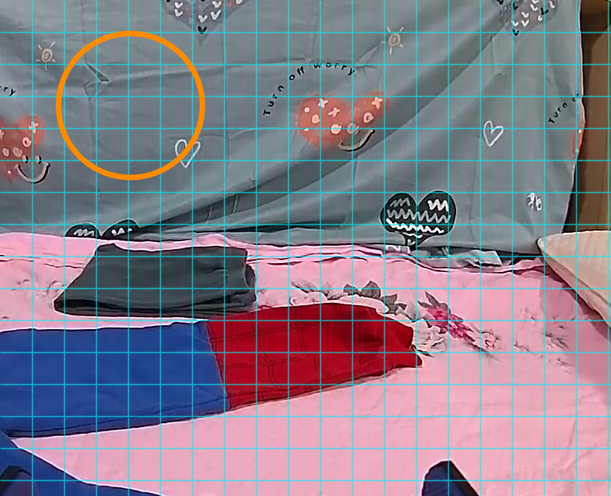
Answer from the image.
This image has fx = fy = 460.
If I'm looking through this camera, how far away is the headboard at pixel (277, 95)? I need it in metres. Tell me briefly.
About 0.767 m from the camera.

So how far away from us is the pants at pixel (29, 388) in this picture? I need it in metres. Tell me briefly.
0.370 m, roughly.

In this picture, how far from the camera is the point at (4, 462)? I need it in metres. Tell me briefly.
0.261 m from the camera.

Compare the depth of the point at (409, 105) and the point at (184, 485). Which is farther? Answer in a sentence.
That's the point at (409, 105).

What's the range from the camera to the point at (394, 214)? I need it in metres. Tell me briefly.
0.848 m, roughly.

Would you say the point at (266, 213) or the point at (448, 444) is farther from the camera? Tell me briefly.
The point at (266, 213), by depth.

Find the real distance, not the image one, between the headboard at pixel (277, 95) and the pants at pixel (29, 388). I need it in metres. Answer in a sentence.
My estimate is 0.600 m.

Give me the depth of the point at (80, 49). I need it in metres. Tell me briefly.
Estimated at 0.694 m.

